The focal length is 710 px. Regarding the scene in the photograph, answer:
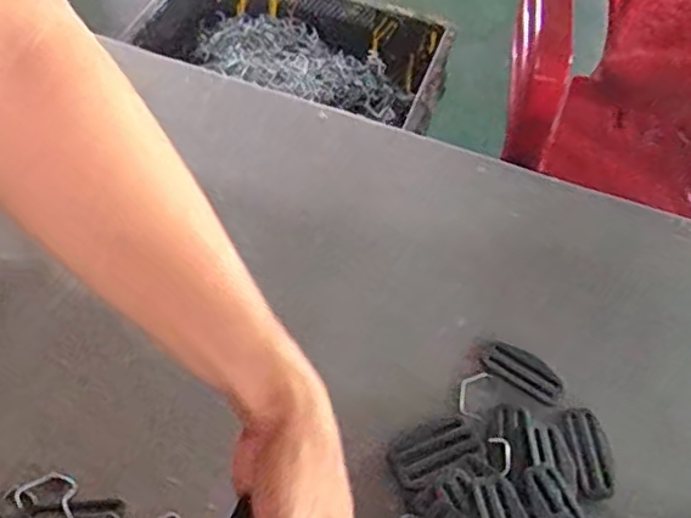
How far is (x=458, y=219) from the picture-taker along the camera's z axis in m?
0.58

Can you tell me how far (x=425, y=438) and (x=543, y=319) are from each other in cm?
13.3

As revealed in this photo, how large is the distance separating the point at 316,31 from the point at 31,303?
514mm

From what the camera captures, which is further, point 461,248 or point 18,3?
point 461,248

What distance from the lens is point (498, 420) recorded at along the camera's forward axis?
481mm

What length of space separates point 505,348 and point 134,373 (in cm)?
26.0

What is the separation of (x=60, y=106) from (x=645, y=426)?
419 millimetres

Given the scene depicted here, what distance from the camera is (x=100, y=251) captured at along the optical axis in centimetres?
31.3

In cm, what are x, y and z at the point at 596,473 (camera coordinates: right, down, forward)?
(16.5, 14.1, 46.8)

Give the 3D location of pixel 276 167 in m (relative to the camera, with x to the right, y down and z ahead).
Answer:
(-0.059, -0.079, 0.611)

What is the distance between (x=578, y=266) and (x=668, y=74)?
0.61m

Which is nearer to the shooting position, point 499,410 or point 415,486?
point 415,486

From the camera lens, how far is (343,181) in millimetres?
606

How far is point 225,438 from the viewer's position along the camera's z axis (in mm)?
449

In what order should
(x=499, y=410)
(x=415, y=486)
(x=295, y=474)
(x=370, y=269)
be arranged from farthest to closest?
(x=370, y=269) > (x=499, y=410) > (x=415, y=486) > (x=295, y=474)

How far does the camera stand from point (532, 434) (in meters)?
0.47

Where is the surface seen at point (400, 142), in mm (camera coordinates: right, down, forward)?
(49, -102, 624)

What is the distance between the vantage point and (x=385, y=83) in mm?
802

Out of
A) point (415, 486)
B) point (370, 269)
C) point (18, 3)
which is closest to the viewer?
point (18, 3)

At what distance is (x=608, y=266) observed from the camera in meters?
0.55

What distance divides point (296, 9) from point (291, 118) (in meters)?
0.31

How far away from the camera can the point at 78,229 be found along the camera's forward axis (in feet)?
1.01

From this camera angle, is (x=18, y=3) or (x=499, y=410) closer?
(x=18, y=3)
